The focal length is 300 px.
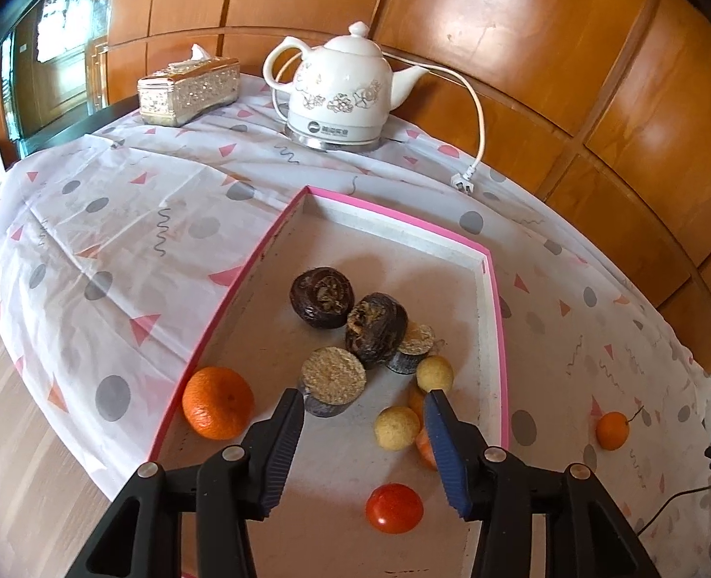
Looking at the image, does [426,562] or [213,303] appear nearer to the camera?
[426,562]

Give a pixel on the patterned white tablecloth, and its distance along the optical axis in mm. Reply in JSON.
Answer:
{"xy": [120, 231], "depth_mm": 218}

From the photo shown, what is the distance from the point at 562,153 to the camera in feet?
1.202

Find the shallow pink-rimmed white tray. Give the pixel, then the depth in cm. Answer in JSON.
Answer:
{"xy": [495, 328], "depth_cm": 20.7}

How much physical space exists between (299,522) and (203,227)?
0.793 ft

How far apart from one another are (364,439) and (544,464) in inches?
6.01

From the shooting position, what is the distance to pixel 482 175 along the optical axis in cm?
43.3

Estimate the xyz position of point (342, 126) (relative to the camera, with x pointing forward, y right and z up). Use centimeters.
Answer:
(36.1, -1.9, 21.9)

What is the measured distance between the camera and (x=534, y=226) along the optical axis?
0.396 metres

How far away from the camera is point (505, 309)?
26.3 centimetres

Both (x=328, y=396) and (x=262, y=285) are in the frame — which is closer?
(x=328, y=396)

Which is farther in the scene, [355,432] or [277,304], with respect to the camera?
[277,304]

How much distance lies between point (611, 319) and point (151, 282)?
561 mm

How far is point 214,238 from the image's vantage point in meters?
0.237

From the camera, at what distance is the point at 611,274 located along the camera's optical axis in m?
0.402

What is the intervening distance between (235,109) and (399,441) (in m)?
0.555

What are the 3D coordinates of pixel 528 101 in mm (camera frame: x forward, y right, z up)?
(341, 263, 300)

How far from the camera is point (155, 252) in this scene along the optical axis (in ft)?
0.697

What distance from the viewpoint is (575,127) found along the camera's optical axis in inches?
12.80
